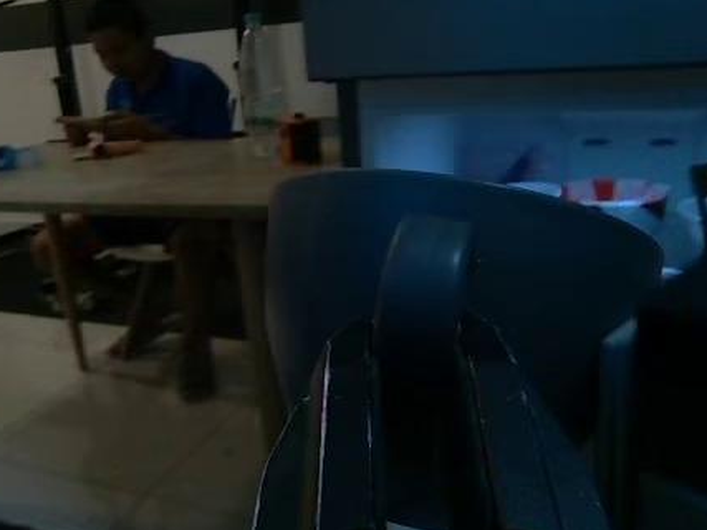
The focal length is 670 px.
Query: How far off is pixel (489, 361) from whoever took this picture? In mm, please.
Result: Somewhere near 87 millimetres.
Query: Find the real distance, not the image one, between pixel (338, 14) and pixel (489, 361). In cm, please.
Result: Straight line: 49.6 centimetres.
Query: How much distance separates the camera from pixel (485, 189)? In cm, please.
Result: Close to 11.8 centimetres.
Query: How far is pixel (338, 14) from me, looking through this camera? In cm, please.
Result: The depth is 53.1 centimetres.
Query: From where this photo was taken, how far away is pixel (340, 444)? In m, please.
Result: About 0.075 metres from the camera.
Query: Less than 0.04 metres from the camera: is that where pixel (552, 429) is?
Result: no
